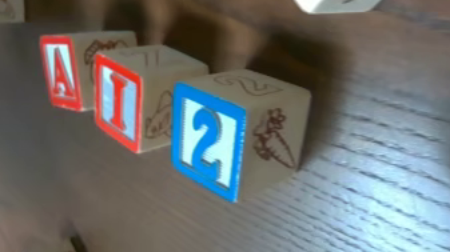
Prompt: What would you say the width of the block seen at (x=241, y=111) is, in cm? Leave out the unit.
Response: 3.9

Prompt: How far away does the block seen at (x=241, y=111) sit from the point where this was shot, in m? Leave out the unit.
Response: 0.109

